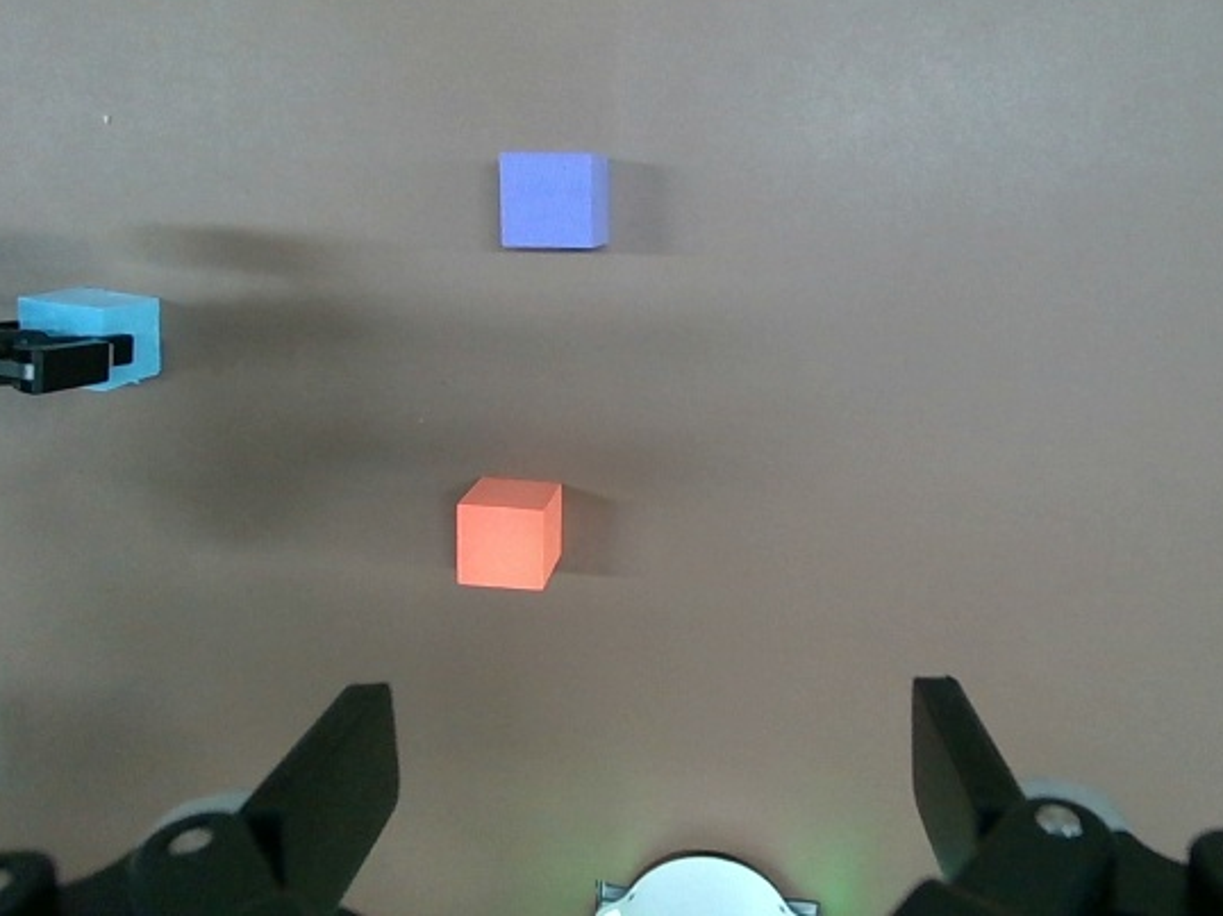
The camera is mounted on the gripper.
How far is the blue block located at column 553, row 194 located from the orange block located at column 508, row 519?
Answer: 22.6 centimeters
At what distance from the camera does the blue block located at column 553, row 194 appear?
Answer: 55.6 centimeters
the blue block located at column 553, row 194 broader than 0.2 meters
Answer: no
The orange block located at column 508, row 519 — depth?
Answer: 61.3 centimeters
